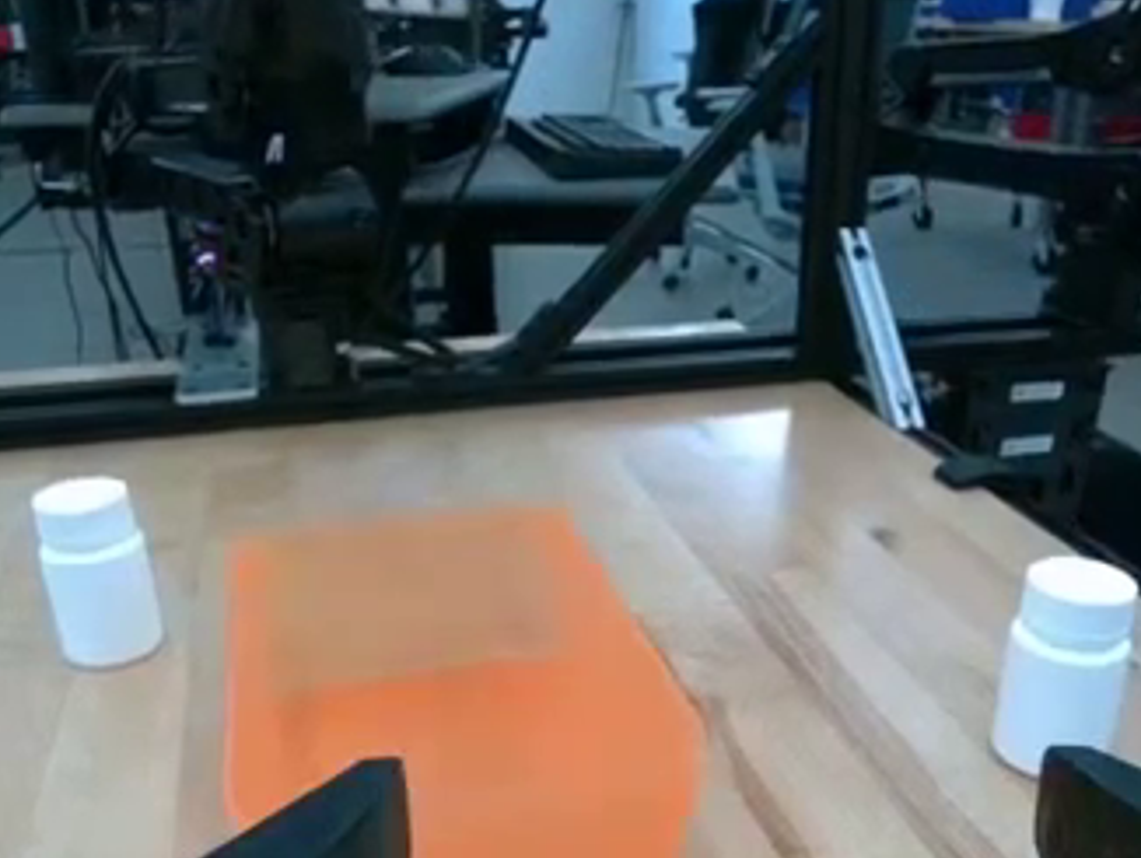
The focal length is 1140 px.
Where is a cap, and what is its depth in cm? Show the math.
Pixel: (1079, 593)
Edge pixels: (1020, 604), (1135, 604)
Size in pixels = 1135 - 1020 = 115 px
True size: about 3.6 cm
Distance from the camera = focal length * true size / size in pixels = 1140 * 3.6 / 115 = 35.7 cm
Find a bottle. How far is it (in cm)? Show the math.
Pixel: (1065, 670)
Edge pixels: (1005, 655), (1125, 679)
Size in pixels = sqrt((1125 - 1005)^2 + (679 - 655)^2) = 122 px
True size: about 4.0 cm
Distance from the camera = focal length * true size / size in pixels = 1140 * 4.0 / 122 = 37.4 cm
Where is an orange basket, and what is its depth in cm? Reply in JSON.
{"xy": [442, 649], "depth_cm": 44.8}
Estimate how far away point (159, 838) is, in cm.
36.6
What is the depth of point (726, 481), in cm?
64.0
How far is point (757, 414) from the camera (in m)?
0.738
